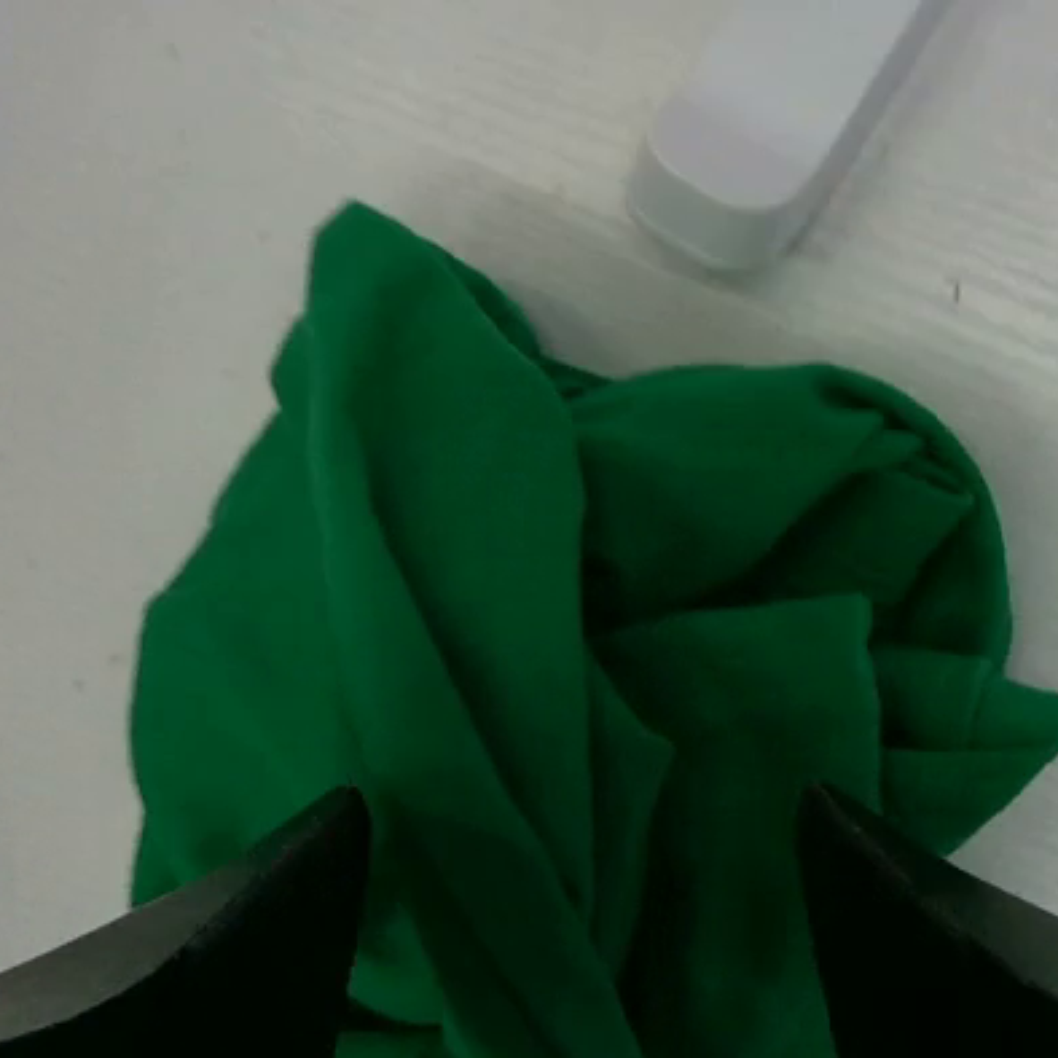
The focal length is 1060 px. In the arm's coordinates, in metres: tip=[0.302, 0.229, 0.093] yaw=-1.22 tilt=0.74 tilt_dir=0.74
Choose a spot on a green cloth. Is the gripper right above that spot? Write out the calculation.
Green cloth: pixel (567, 610)
Spot straight below the gripper: (593, 779)
Gap right in the image ~ -0.006 m
Gap up in the image ~ 0.024 m
Image right, in the arm's axes = (cos(yaw), sin(yaw)) = (cos(-1.22), sin(-1.22)) = (0.344, -0.939)
Image up, in the arm's axes = (-sin(yaw), cos(yaw)) = (0.939, 0.344)
Move = gap right * image right + gap up * image up = -0.006 * (0.344, -0.939) + 0.024 * (0.939, 0.344) = (0.020, 0.014) m
Goal = tip + move = (0.302, 0.229) + (0.020, 0.014) = (0.322, 0.243) m
Length of the move = sqrt(0.020**2 + 0.014**2) = 0.024 m
Lined up (within 0.02 m)? 0.024 >= 0.02, so no
